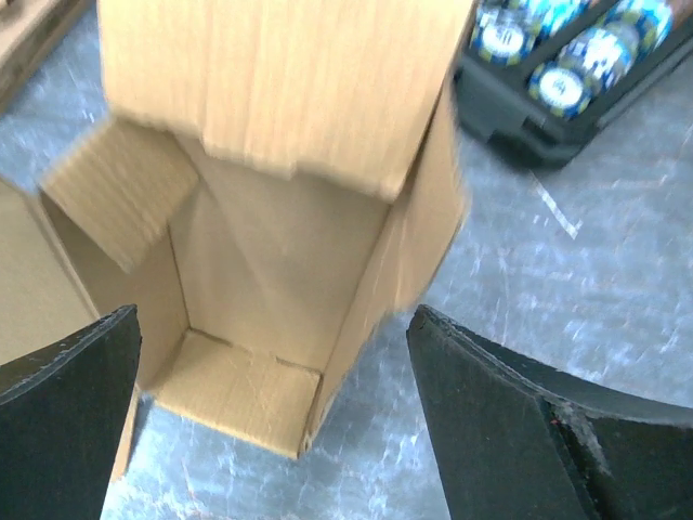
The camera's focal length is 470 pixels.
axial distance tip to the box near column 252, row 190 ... 47 millimetres.
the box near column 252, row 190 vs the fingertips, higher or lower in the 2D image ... Higher.
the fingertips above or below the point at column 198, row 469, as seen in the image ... Above.
